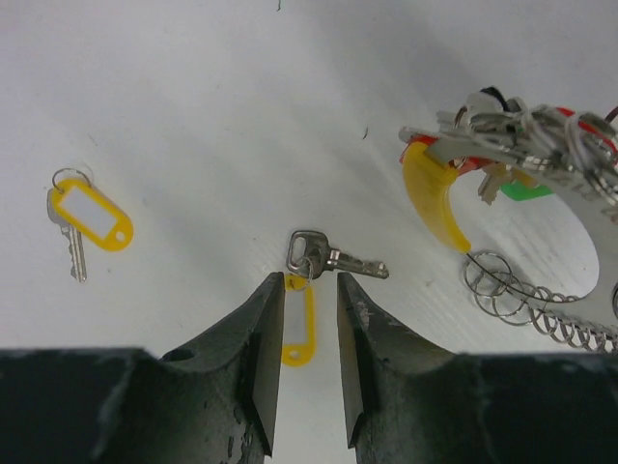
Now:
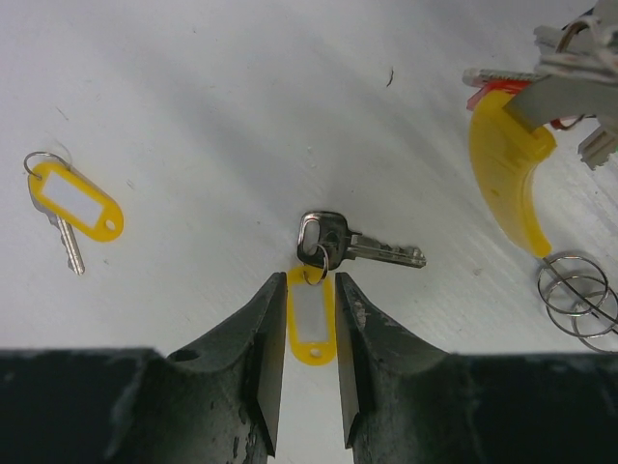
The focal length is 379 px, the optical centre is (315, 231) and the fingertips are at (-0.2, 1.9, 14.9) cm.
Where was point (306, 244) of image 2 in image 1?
[294, 257]
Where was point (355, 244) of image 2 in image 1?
[334, 258]
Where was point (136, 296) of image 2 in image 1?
[134, 302]
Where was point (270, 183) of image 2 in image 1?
[267, 206]
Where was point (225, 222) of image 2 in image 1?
[225, 238]
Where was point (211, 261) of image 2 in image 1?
[210, 271]
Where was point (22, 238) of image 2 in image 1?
[29, 246]
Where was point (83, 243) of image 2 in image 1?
[90, 252]
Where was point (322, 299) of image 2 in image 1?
[303, 304]
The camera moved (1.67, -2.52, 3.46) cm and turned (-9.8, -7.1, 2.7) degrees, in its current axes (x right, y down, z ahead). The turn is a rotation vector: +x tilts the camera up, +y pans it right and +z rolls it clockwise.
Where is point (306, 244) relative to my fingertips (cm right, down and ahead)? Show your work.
In image 1: (294, 257)
Lens distortion: small
With the camera's turn undone = (294, 257) rotated by (9.8, 7.1, -2.7) degrees = (341, 192)
Shift in y = 192 − 244 = -52 px
Pixels from centre = 192 − 231 = -39 px
Depth = (focal length × move down − pixels from centre × move ahead) / shift = (379 × (-2.52) − (-39) × 3.46) / (-52) = (-955.08 − (-134.94)) / (-52) = -820.14 / (-52) = 15.8 cm
Right of the camera = (x − centre x) × depth / focal length = (306 − 315) × 15.8 / 379 = -0.4 cm
Down from the camera = (y − centre y) × depth / focal length = (244 − 231) × 15.8 / 379 = 0.5 cm
From the fingertips = (right, down, depth) − fingertips = (-0.4, 0.5, 15.8) − (-0.2, 1.9, 14.9) = (-0.2, -1.4, 0.9) cm
Would the fingertips close on that exact spot? no
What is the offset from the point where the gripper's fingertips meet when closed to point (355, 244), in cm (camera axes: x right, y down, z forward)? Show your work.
In image 1: (334, 258)
Lens distortion: small
With the camera's turn undone = (334, 258) rotated by (9.8, 7.1, -2.7) degrees = (382, 191)
Shift in y = 191 − 244 = -53 px
Pixels from centre = 191 − 231 = -40 px
Depth = (focal length × move down − pixels from centre × move ahead) / shift = (379 × (-2.52) − (-40) × 3.46) / (-53) = (-955.08 − (-138.4)) / (-53) = -816.68 / (-53) = 15.4 cm
Right of the camera = (x − centre x) × depth / focal length = (355 − 315) × 15.4 / 379 = 1.6 cm
Down from the camera = (y − centre y) × depth / focal length = (244 − 231) × 15.4 / 379 = 0.5 cm
From the fingertips = (right, down, depth) − fingertips = (1.6, 0.5, 15.4) − (-0.2, 1.9, 14.9) = (1.8, -1.4, 0.5) cm
Would the fingertips close on that exact spot? maybe
